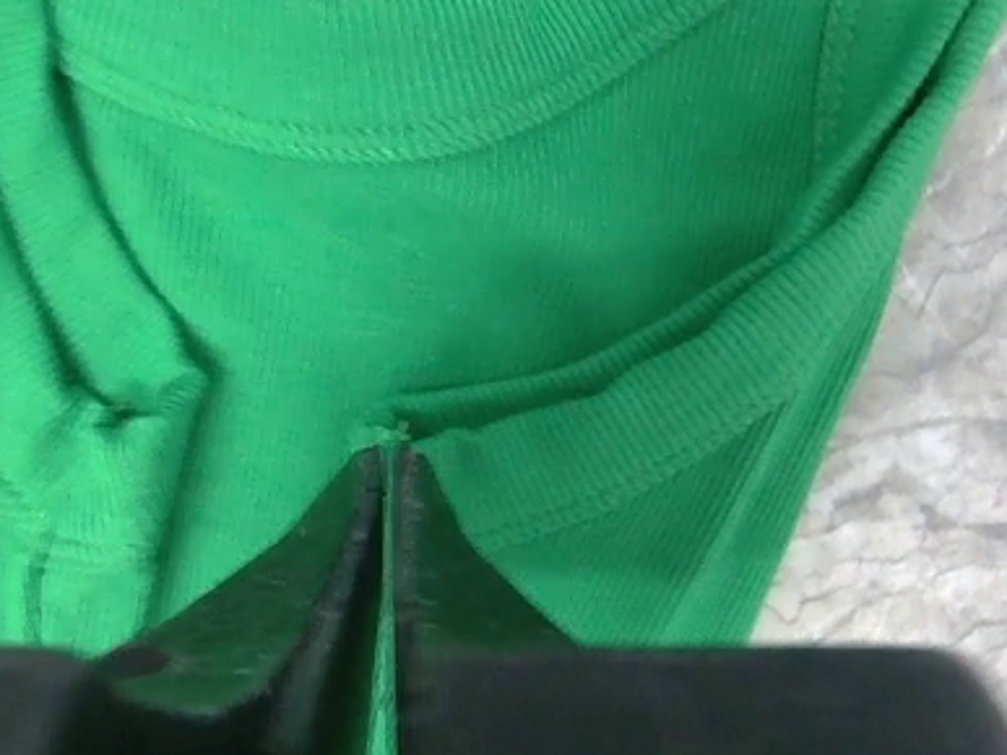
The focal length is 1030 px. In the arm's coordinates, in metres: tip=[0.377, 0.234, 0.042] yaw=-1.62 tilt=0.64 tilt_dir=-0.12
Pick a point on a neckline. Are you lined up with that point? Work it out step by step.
Neckline: at (430, 71)
Going straight down, the gripper lands at: (387, 435)
Error right in the image ≈ 0.007 m
Error up in the image ≈ 0.057 m
Image right, in the arm's axes = (cos(yaw), sin(yaw)) = (cos(-1.62), sin(-1.62)) = (-0.049, -0.999)
Image up, in the arm's axes = (-sin(yaw), cos(yaw)) = (0.999, -0.049)
Move = error right × image right + error up × image up = 0.007 × (-0.049, -0.999) + 0.057 × (0.999, -0.049) = (0.057, -0.010) m
New position = tip + move = (0.377, 0.234) + (0.057, -0.010) = (0.434, 0.224) m
Length of the move = √(0.057² + (-0.010)²) = 0.058 m
Lined up (within 0.02 m)? 0.058 ≥ 0.02, so no
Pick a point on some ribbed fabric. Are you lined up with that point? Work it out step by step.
Ribbed fabric: at (147, 123)
Going straight down, the gripper lands at: (387, 435)
Error right in the image ≈ -0.036 m
Error up in the image ≈ 0.050 m
Image right, in the arm's axes = (cos(yaw), sin(yaw)) = (cos(-1.62), sin(-1.62)) = (-0.049, -0.999)
Image up, in the arm's axes = (-sin(yaw), cos(yaw)) = (0.999, -0.049)
Move = error right × image right + error up × image up = -0.036 × (-0.049, -0.999) + 0.050 × (0.999, -0.049) = (0.052, 0.034) m
New position = tip + move = (0.377, 0.234) + (0.052, 0.034) = (0.429, 0.268) m
Length of the move = √(0.052² + 0.034²) = 0.062 m
Lined up (within 0.02 m)? 0.062 ≥ 0.02, so no
